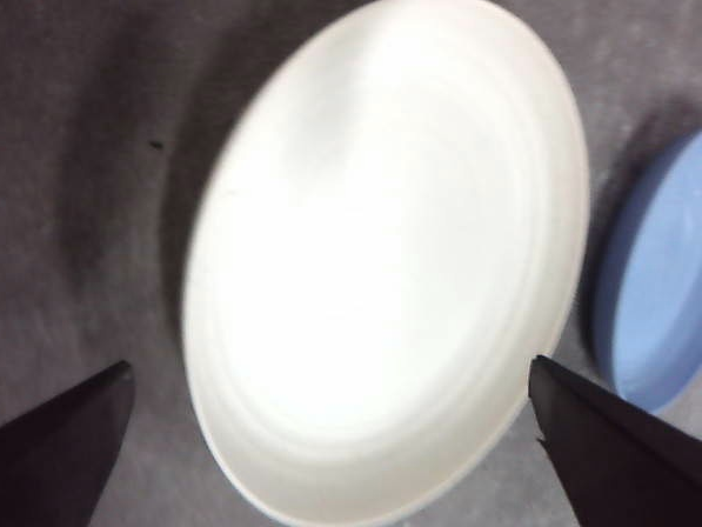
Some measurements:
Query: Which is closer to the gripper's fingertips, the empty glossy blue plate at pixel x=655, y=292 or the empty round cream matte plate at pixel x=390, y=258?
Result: The empty round cream matte plate
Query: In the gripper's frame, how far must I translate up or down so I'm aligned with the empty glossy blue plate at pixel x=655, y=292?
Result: 3.5 inches down
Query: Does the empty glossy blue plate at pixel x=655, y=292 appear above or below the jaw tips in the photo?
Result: Above
